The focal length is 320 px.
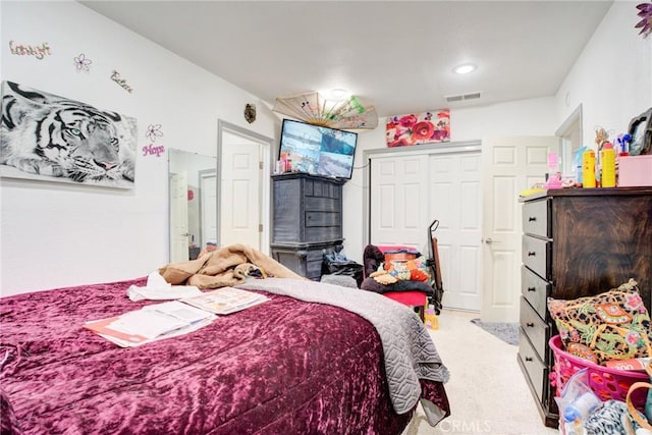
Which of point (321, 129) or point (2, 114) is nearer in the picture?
point (2, 114)

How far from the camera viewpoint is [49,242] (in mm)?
1866

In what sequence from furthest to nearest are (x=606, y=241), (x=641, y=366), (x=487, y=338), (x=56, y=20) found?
(x=487, y=338) → (x=56, y=20) → (x=606, y=241) → (x=641, y=366)

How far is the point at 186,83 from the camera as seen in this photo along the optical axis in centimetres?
274

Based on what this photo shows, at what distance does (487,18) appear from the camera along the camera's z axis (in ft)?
7.02

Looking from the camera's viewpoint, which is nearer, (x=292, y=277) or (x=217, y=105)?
(x=292, y=277)

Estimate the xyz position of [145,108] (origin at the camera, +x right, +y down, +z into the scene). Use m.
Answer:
(-1.35, -0.81, 2.40)

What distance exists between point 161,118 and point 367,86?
1939 millimetres

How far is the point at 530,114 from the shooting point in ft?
11.7

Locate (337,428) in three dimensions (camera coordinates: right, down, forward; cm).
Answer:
(4, 66, 101)

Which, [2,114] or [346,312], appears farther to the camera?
[2,114]

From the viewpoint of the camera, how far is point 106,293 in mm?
1659

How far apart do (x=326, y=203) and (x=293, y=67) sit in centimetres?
168

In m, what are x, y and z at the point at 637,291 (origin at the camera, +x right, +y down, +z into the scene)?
(1.39, 0.33, 1.44)

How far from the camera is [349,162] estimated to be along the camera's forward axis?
4.29 meters

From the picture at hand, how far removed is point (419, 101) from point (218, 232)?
2.64 meters

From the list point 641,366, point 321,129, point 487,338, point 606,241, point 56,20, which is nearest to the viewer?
point 641,366

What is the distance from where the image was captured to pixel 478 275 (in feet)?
12.9

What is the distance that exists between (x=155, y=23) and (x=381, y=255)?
119 inches

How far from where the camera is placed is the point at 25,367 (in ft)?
2.80

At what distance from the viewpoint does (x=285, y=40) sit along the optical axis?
2.43 meters

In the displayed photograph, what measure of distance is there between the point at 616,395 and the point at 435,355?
695 mm

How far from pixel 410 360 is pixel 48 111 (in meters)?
2.35
